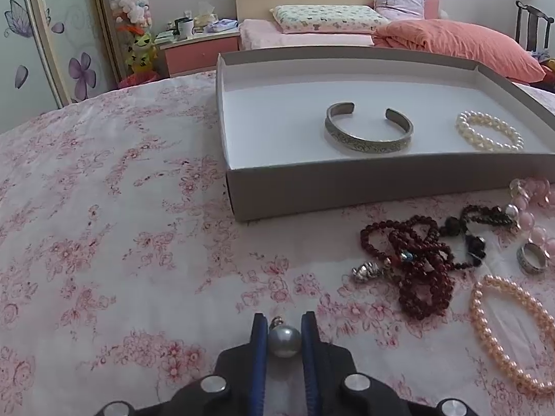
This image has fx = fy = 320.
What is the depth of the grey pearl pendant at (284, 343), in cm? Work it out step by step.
True size ≈ 1.4 cm
Endpoints: (284, 323), (284, 358)
Apparent size = 358 - 323 = 35 px
Depth = focal length × true size / apparent size = 320 × 1.4 / 35 = 12.8 cm
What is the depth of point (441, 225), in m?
0.16
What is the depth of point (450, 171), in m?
0.16
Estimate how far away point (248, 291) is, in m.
0.14
